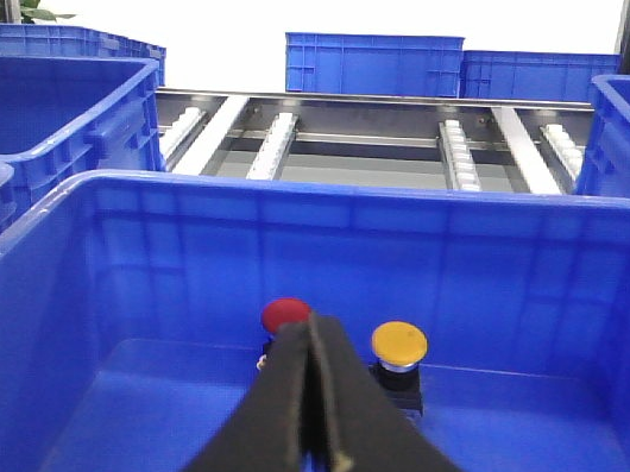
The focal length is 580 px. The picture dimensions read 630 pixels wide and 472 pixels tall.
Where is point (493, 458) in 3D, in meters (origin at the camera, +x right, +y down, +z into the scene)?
(0.123, 0.153, 0.415)

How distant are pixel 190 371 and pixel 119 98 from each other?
0.967 feet

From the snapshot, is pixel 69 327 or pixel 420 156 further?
pixel 420 156

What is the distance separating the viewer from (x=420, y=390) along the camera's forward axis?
1.405ft

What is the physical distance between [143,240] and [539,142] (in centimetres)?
79.3

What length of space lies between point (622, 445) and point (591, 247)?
139mm

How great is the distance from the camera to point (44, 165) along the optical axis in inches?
19.10

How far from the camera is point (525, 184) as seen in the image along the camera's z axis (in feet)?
2.595

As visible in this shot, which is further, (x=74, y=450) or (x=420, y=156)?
(x=420, y=156)

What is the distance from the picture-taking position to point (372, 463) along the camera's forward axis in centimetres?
7.0

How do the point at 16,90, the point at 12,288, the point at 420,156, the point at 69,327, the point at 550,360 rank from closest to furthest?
the point at 12,288 < the point at 69,327 < the point at 550,360 < the point at 16,90 < the point at 420,156

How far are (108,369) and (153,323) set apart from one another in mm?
49

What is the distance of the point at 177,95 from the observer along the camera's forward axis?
42.57 inches

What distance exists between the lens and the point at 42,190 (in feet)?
1.601

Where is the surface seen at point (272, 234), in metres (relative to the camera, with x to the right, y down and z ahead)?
(-0.032, -0.001, 0.438)

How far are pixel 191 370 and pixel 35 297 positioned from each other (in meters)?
0.146

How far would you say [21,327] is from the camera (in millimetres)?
367

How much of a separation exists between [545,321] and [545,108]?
0.675 metres

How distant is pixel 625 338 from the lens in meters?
0.422

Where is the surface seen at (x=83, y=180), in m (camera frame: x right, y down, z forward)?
(-0.170, -0.041, 0.426)

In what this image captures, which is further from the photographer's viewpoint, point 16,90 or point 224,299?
point 16,90

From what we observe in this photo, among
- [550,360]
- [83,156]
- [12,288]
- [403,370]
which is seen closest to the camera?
[12,288]

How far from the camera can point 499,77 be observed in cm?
152.3
